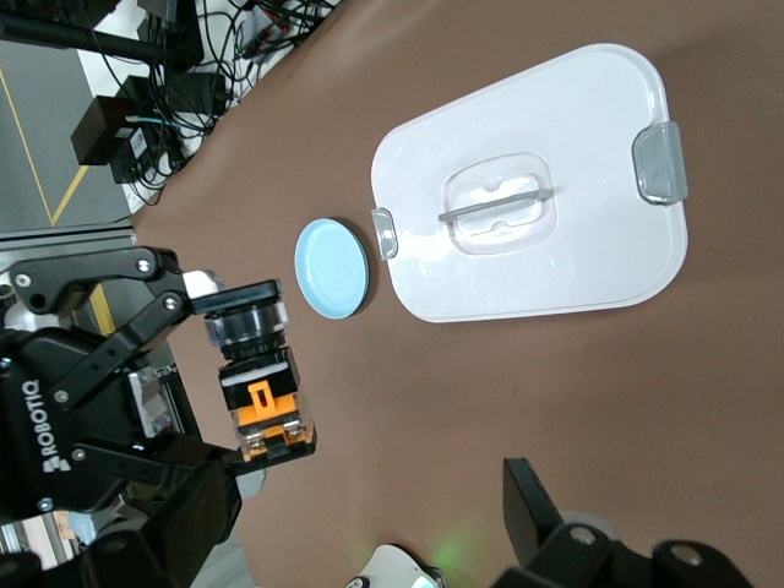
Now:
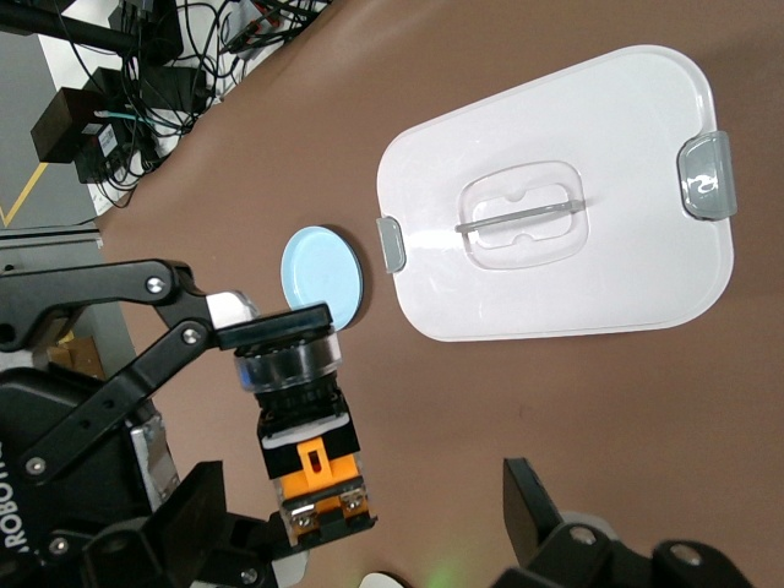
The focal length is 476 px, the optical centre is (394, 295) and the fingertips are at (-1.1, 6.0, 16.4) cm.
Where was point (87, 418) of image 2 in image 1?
[96, 363]
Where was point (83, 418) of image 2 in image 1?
[93, 362]
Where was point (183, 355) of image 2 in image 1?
[164, 318]
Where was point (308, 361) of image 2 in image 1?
[259, 322]
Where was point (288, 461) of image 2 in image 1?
[241, 397]
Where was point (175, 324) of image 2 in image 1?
[159, 294]
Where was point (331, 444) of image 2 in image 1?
[274, 385]
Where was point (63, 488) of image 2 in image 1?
[81, 414]
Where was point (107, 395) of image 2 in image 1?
[109, 346]
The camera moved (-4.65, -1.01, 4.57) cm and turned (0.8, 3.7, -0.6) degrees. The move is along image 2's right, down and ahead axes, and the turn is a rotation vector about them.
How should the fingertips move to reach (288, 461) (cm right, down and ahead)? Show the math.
Same point in image 1: (241, 397)
Lens distortion: small
Corrected for the turn = (241, 397) rotated by (-0.8, -3.7, 0.6) degrees = (205, 405)
Disparity in x = 205 − 288 = -83 px
Pixels from centre = 205 − 394 = -189 px
Depth = (focal length × move right − pixels from centre × move ahead) / disparity = (476 × (-4.65) − (-189) × 4.57) / (-83) = (-2213.4 − (-863.73)) / (-83) = -1349.67 / (-83) = 16.3 cm
Right of the camera = (x − centre x) × depth / focal length = (288 − 394) × 16.3 / 476 = -3.6 cm
Down from the camera = (y − centre y) × depth / focal length = (461 − 295) × 16.3 / 476 = 5.7 cm
Offset = (right, down, depth) − fingertips = (-3.6, 5.7, 16.3) − (-1.1, 6.0, 16.4) = (-2.5, -0.3, -0.1) cm
Would closing now pinch that exact spot? maybe
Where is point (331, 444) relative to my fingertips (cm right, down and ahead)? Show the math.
Same point in image 1: (274, 385)
Lens distortion: small
Corrected for the turn = (274, 385) rotated by (-0.8, -3.7, 0.6) degrees = (239, 392)
Disparity in x = 239 − 331 = -92 px
Pixels from centre = 239 − 394 = -155 px
Depth = (focal length × move right − pixels from centre × move ahead) / disparity = (476 × (-4.65) − (-155) × 4.57) / (-92) = (-2213.4 − (-708.35)) / (-92) = -1505.05 / (-92) = 16.4 cm
Right of the camera = (x − centre x) × depth / focal length = (331 − 394) × 16.4 / 476 = -2.2 cm
Down from the camera = (y − centre y) × depth / focal length = (444 − 295) × 16.4 / 476 = 5.1 cm
Offset = (right, down, depth) − fingertips = (-2.2, 5.1, 16.4) − (-1.1, 6.0, 16.4) = (-1.1, -0.9, 0.0) cm
Would closing now pinch that exact spot? yes
